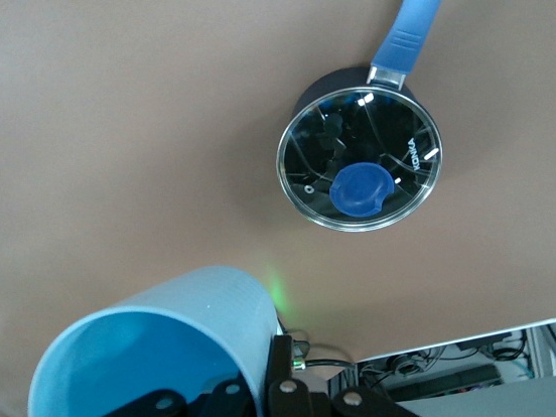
**Question:** Need to know how much deeper the spot at column 154, row 209 is than the greyer blue cup at column 162, row 340. Round it.
**Answer:** around 0.39 m

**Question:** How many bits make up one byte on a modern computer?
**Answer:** Eight bits

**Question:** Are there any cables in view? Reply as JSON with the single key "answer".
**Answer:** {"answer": "yes"}

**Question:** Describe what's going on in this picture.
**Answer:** A light blue, cup-like container is at the black gripper at the bottom left, above a plain beige surface. Further up is a dark pot with a blue handle and a clear lid with a blue knob. Some cables show past the edge of the surface at the lower right, and there is a faint green glow near the container.

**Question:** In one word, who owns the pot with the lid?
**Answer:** Unknown

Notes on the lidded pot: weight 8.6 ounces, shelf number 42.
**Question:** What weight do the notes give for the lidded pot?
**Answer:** 8.6 ounces

**Question:** In this image, which is closer: the spot at column 429, row 175 or the spot at column 343, row 334?
**Answer:** the spot at column 429, row 175

**Question:** Estimate how far the greyer blue cup at column 162, row 340 lies from the spot at column 429, row 175 in the physical scene. Round it.
**Answer:** around 0.31 m

